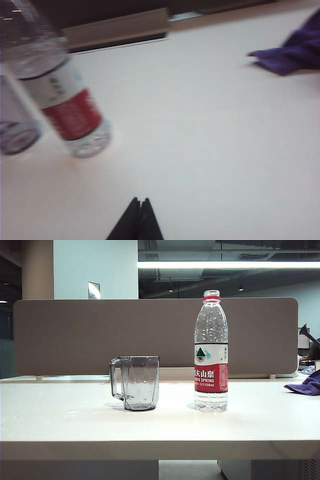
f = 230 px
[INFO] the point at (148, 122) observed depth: 34.3 centimeters
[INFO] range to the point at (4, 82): 32.3 centimeters
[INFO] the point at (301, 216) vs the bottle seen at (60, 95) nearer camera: The point at (301, 216)
